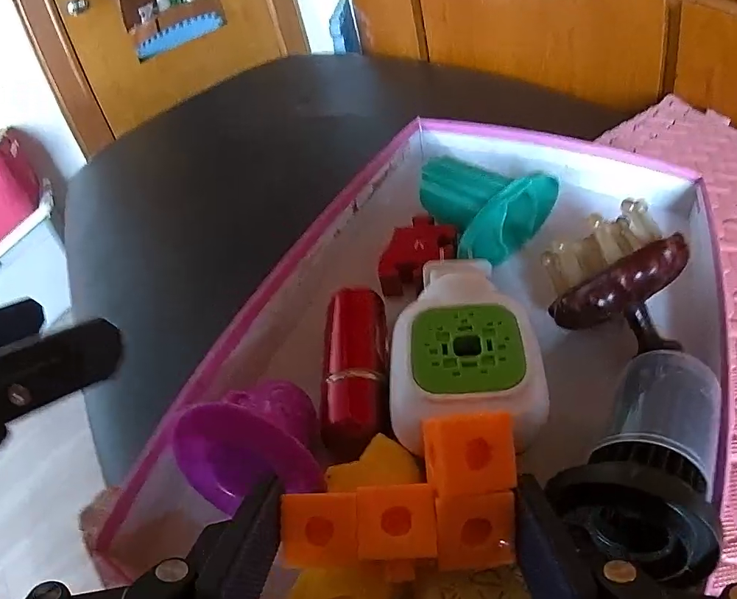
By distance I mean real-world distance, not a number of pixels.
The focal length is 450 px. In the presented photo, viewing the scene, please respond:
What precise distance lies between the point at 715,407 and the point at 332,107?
0.523 meters

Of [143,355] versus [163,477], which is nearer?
[163,477]

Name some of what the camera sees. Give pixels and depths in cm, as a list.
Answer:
- massage brush (617, 273): 13.8 cm
- spool (481, 204): 20.4 cm
- cylinder (352, 362): 16.5 cm
- pink tray (286, 281): 20.5 cm
- dispenser bottle (467, 354): 14.1 cm

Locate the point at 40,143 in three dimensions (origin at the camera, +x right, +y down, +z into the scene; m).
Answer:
(-1.213, -0.623, 1.288)

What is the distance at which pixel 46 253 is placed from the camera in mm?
1191

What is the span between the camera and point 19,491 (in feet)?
2.957

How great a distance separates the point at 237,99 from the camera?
0.674 meters

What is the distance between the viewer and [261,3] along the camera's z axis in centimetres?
156.0

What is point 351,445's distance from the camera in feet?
0.480

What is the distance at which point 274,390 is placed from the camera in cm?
15.6

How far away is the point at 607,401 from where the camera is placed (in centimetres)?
15.6

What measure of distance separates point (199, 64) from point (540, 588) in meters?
1.968

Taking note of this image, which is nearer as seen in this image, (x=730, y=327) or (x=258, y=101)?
(x=730, y=327)

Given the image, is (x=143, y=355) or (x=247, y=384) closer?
(x=247, y=384)

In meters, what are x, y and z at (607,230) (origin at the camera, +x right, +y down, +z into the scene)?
(0.086, -0.028, 0.148)

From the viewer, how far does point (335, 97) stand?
0.561 metres

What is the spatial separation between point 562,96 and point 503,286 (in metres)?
0.364
